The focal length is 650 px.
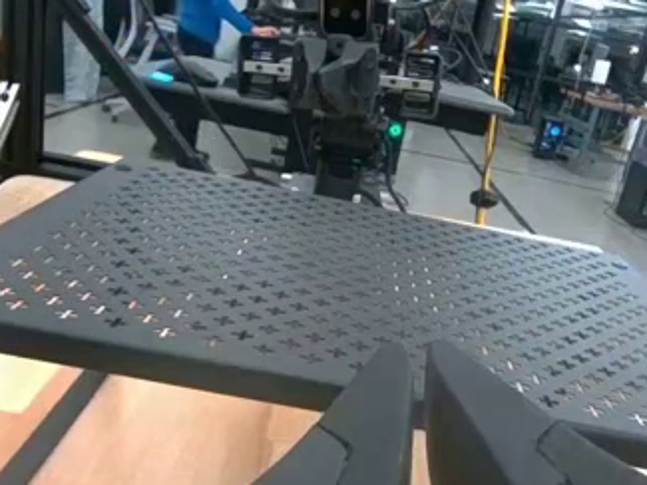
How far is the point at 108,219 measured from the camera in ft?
0.994

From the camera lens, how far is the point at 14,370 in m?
0.412

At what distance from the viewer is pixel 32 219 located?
0.934 ft

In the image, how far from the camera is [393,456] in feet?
0.216

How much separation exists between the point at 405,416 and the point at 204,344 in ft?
0.474

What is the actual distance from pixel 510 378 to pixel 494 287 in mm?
93

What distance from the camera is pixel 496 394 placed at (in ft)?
0.268

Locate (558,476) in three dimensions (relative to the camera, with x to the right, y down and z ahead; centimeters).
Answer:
(2.3, 2.3, 6.2)

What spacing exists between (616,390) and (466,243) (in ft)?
0.514

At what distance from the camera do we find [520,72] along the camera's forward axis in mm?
4782

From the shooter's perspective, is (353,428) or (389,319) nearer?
(353,428)

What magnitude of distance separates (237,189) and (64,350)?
0.652 feet

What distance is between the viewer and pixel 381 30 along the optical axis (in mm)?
594

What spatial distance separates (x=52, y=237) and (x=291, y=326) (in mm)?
112

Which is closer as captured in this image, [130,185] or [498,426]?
[498,426]

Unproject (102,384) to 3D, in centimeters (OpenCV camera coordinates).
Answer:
(-13.9, 9.0, 41.3)

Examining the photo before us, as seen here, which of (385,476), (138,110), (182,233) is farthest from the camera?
(138,110)

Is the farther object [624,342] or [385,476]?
[624,342]

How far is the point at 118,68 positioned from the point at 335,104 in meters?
0.299

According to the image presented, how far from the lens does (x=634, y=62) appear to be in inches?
179.26

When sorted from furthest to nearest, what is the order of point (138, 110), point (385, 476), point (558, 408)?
point (138, 110), point (558, 408), point (385, 476)

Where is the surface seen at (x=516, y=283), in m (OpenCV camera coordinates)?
(0.099, 0.021, 0.325)

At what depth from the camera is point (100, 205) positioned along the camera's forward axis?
322 millimetres
